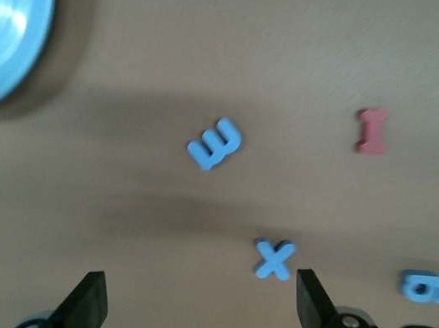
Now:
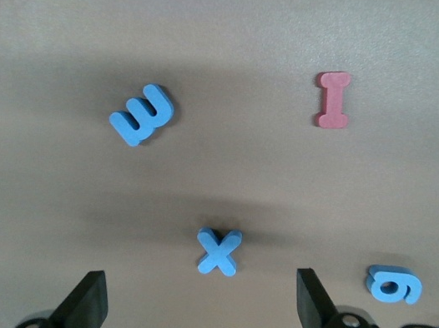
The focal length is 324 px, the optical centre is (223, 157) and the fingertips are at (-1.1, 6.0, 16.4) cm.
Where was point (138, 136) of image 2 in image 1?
[210, 162]
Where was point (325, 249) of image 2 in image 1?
[363, 256]
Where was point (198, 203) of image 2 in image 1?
[257, 217]
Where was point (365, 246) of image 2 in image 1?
[399, 253]
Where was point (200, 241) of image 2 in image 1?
[259, 250]
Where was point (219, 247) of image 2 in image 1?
[275, 255]
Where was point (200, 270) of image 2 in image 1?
[257, 276]
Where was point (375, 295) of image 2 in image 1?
[407, 296]
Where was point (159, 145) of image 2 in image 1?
[228, 168]
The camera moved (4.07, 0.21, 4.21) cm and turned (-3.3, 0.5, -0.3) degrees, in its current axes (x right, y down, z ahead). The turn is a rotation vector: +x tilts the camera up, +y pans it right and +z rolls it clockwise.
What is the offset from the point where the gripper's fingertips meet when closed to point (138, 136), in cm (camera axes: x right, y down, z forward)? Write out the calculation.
In image 1: (210, 162)
Lens distortion: small
With the camera's turn undone = (210, 162) rotated by (3.3, -0.5, 0.3) degrees = (207, 143)
Shift in x = 207 − 138 = 69 px
Pixels from centre = 207 − 223 = -16 px
Depth = (focal length × move right − pixels from centre × move ahead) / shift = (324 × 4.07 − (-16) × 4.21) / 69 = (1318.68 − (-67.36)) / 69 = 1386.04 / 69 = 20.1 cm
Right of the camera = (x − centre x) × depth / focal length = (138 − 223) × 20.1 / 324 = -5.3 cm
Down from the camera = (y − centre y) × depth / focal length = (136 − 157) × 20.1 / 324 = -1.3 cm
Offset = (right, down, depth) − fingertips = (-5.3, -1.3, 20.1) − (-1.1, 6.0, 16.4) = (-4.2, -7.3, 3.7) cm
If I closed now, would that point be between the fingertips? no
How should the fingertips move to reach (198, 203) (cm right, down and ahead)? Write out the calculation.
In image 1: (257, 217)
Lens distortion: small
With the camera's turn undone = (257, 217) rotated by (3.3, -0.5, 0.3) degrees = (254, 198)
Shift in x = 254 − 198 = 56 px
Pixels from centre = 254 − 223 = 31 px
Depth = (focal length × move right − pixels from centre × move ahead) / shift = (324 × 4.07 − 31 × 4.21) / 56 = (1318.68 − 130.51) / 56 = 1188.17 / 56 = 21.2 cm
Right of the camera = (x − centre x) × depth / focal length = (198 − 223) × 21.2 / 324 = -1.6 cm
Down from the camera = (y − centre y) × depth / focal length = (203 − 157) × 21.2 / 324 = 3.0 cm
Offset = (right, down, depth) − fingertips = (-1.6, 3.0, 21.2) − (-1.1, 6.0, 16.4) = (-0.5, -3.0, 4.8) cm
If I closed now, would that point be between the fingertips? no
